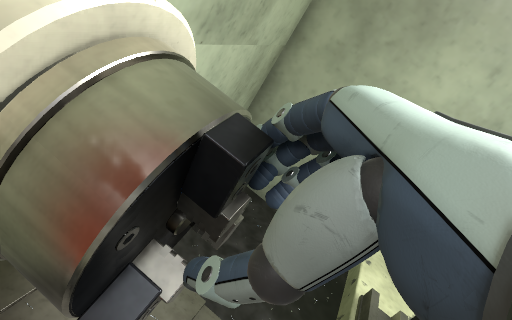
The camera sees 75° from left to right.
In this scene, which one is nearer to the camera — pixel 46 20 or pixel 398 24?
pixel 46 20

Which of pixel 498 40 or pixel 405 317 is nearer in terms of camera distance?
pixel 405 317

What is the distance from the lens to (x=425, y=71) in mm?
619

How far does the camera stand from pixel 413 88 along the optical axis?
2.084 ft

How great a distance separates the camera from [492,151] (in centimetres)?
6.2

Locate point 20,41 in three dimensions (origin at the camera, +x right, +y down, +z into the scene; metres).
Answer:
(-0.090, -0.045, 0.128)

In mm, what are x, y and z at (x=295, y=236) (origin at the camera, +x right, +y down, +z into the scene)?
(10, 19, 84)

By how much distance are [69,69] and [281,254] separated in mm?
121

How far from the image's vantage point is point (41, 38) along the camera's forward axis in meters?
0.134

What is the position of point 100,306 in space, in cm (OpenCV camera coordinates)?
(-7.9, 7.4, 16.9)

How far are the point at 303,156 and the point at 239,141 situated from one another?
1.54 inches

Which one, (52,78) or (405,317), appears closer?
(52,78)

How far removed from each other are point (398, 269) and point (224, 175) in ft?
0.301

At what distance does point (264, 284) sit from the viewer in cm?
9.2

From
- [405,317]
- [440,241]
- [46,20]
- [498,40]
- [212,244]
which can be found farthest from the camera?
[498,40]

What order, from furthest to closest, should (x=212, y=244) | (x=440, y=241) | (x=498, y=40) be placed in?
(x=498, y=40)
(x=212, y=244)
(x=440, y=241)

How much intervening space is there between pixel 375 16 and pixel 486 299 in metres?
0.669

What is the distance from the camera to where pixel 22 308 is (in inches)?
12.43

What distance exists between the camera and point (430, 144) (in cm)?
7.0

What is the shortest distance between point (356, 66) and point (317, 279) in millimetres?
643

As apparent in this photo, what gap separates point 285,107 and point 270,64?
580 millimetres

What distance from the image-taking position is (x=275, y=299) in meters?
0.092

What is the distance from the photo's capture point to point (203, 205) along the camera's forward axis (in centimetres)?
16.5
